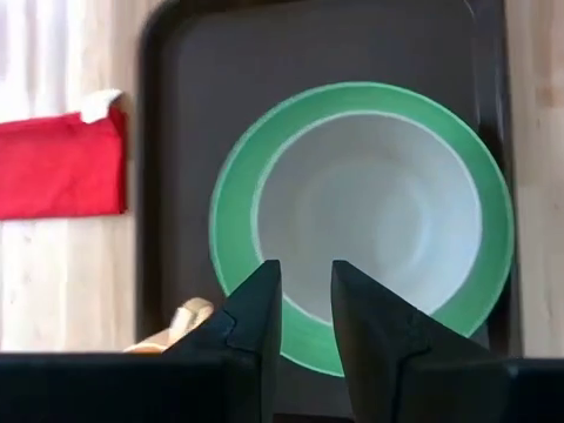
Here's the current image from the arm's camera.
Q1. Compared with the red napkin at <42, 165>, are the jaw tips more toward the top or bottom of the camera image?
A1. Bottom

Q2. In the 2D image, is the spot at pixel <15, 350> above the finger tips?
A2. No

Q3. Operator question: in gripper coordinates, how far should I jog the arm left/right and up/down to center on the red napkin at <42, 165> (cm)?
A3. Left 28.0 centimeters, then down 3.9 centimeters

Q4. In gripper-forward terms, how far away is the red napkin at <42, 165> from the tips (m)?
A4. About 0.330 meters

